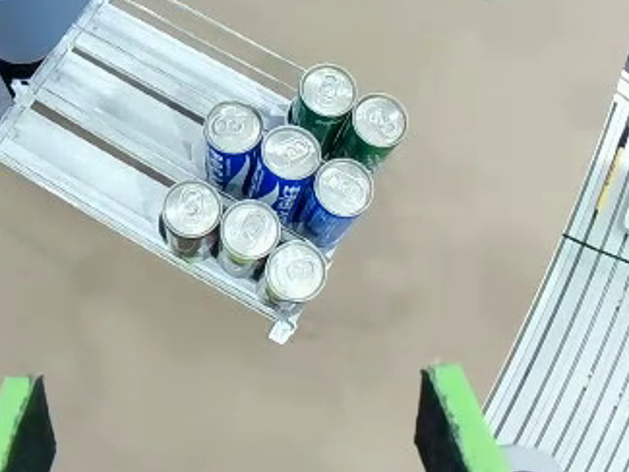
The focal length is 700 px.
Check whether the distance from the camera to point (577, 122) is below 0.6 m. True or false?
false
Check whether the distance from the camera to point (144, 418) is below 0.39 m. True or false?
false
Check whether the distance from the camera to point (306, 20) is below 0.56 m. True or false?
false
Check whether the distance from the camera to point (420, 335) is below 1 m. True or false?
true
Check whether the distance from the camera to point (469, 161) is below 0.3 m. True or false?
false
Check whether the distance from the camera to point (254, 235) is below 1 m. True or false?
true
